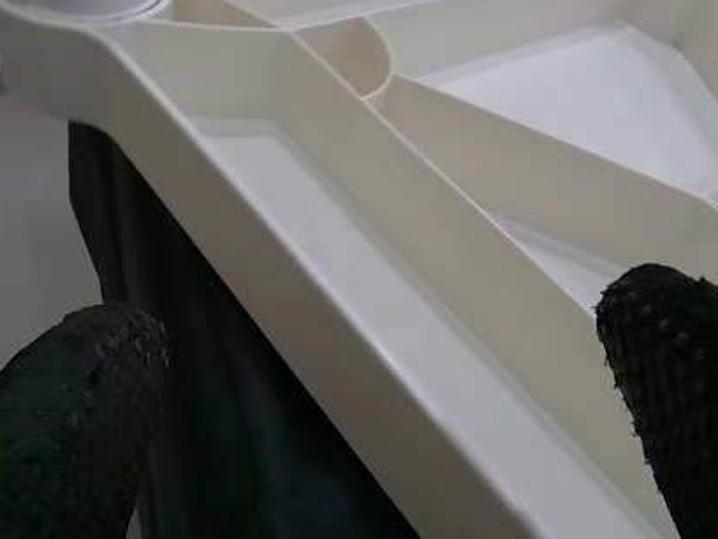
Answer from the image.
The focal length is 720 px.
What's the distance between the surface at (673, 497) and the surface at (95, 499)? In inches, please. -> Roughly 2.6 in.
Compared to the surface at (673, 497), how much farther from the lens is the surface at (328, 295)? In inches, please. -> Roughly 2.2 in.
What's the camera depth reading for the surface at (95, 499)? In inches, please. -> Roughly 2.9 in.
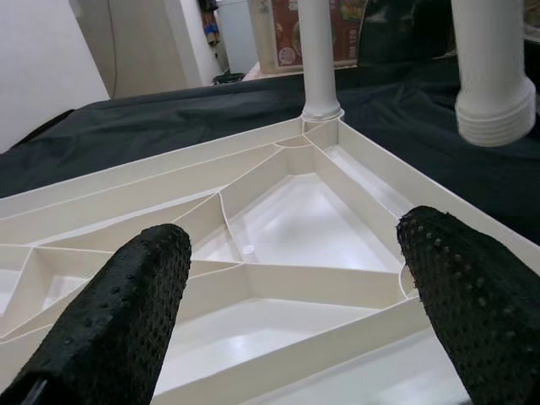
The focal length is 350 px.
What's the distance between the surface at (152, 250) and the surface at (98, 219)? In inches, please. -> Roughly 11.5 in.
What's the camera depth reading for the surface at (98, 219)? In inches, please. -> Roughly 13.1 in.
